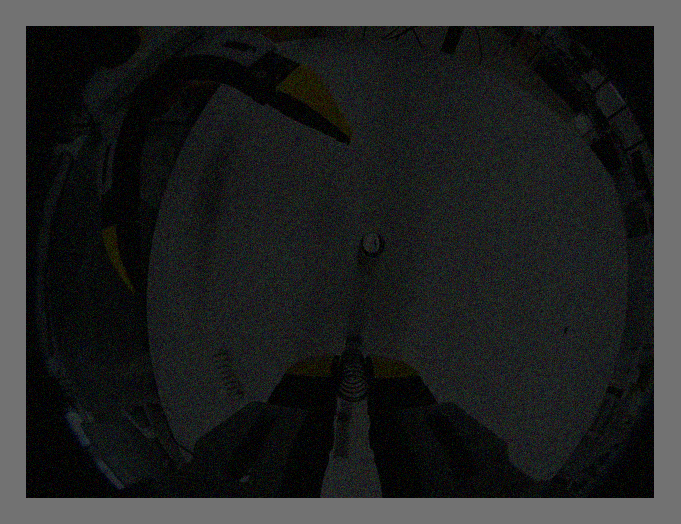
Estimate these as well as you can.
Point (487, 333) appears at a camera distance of 17 centimetres.
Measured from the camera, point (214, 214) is 18 centimetres away.
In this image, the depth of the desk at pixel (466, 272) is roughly 17 centimetres.
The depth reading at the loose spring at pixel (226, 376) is 16 centimetres.
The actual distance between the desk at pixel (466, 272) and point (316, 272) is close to 14 centimetres.
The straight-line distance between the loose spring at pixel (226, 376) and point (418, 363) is 19 centimetres.
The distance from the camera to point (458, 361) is 16 centimetres.
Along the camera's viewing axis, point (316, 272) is 17 centimetres out.
